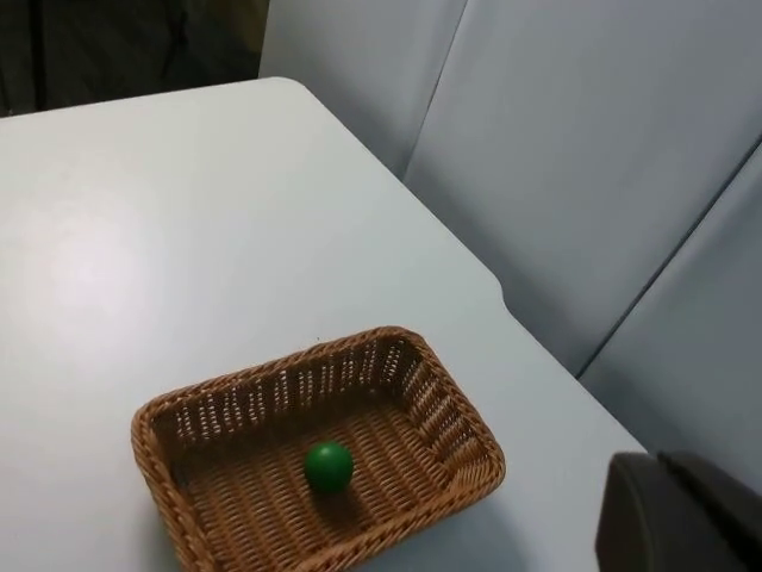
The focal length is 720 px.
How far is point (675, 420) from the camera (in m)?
0.847
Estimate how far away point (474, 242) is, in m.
1.033
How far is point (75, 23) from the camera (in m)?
2.424
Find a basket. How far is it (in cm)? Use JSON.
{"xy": [472, 428], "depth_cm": 68.1}
